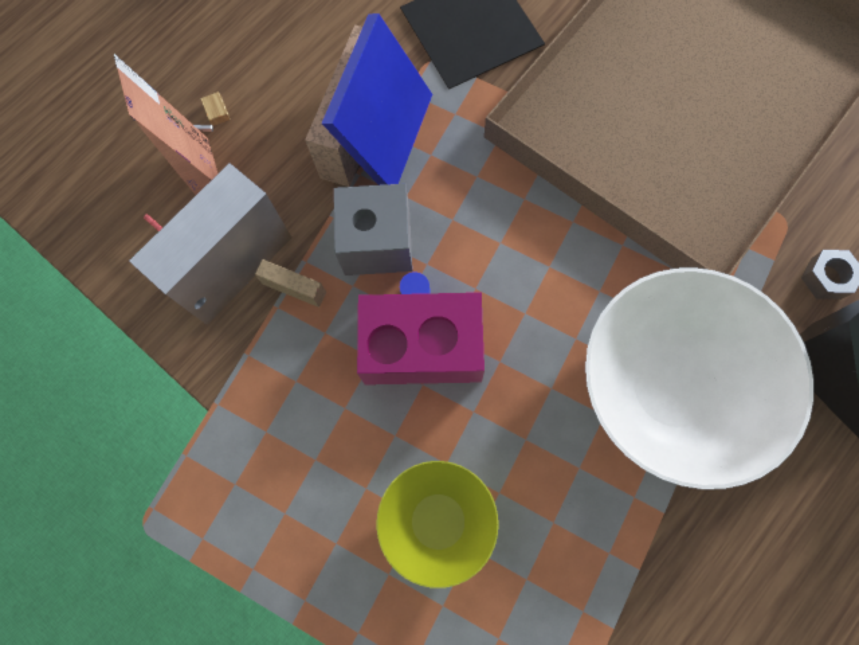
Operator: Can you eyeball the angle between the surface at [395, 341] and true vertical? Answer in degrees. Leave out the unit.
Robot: 89
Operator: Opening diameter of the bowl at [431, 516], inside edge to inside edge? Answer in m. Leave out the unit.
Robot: 0.09
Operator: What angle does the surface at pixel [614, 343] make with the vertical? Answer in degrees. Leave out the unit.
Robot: 43
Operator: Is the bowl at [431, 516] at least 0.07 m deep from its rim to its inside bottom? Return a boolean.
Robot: false
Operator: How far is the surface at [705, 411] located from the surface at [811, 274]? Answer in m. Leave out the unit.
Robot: 0.16
